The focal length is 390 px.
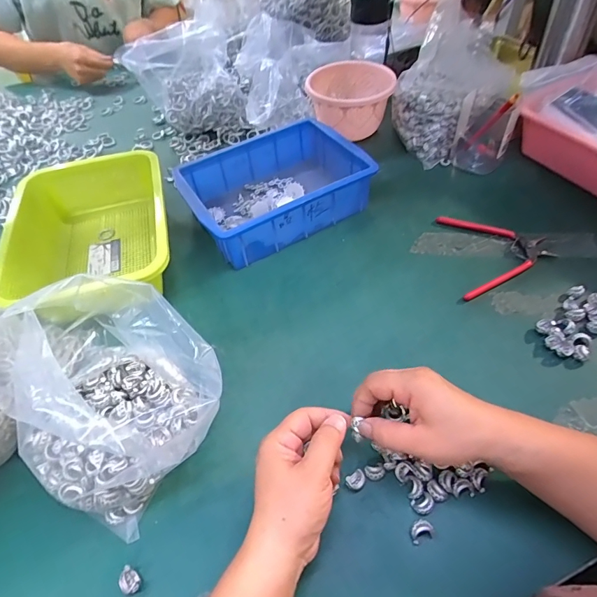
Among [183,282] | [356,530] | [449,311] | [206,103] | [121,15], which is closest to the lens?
[356,530]

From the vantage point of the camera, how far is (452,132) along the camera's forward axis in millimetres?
594

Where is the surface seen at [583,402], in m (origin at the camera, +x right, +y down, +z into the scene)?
(0.280, 0.102, 0.387)

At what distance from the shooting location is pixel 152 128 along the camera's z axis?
0.74 metres

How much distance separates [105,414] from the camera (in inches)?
13.70

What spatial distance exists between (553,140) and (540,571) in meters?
0.54

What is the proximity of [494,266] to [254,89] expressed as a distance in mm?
499

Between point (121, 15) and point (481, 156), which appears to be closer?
point (481, 156)

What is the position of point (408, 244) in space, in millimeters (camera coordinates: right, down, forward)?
(148, -73, 531)

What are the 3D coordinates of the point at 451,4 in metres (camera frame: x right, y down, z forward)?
(0.202, -0.387, 0.519)

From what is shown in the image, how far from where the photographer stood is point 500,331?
0.45 m

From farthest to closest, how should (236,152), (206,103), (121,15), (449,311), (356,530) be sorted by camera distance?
(121,15)
(206,103)
(236,152)
(449,311)
(356,530)

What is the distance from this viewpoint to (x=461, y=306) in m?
0.46

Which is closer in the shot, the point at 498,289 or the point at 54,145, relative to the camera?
the point at 498,289

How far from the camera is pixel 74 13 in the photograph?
0.84 m

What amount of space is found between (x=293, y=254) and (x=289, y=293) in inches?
2.81

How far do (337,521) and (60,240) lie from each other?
518 mm

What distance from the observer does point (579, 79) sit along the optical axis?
46.3 centimetres

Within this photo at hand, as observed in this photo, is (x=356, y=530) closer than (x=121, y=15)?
Yes

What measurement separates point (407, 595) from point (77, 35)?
1.15 metres

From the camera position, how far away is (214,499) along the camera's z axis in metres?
0.35

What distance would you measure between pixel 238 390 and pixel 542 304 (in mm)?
359

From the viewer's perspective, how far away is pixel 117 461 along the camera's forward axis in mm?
326
